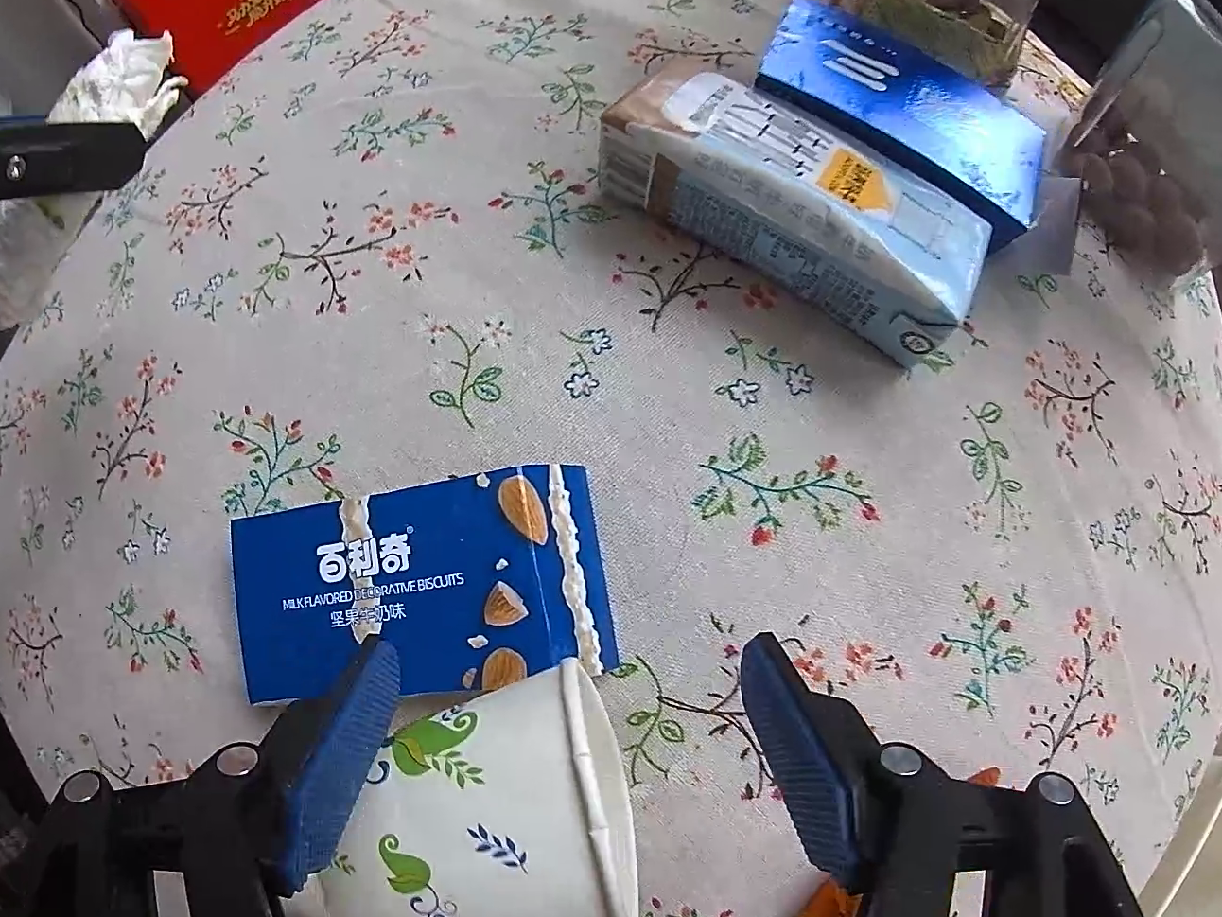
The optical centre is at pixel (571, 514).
Prompt: Suppose the camera sits at the origin with axes x forward, y left, z up. Where, in mm, is the paper cup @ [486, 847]?
Response: 94, 16, -65

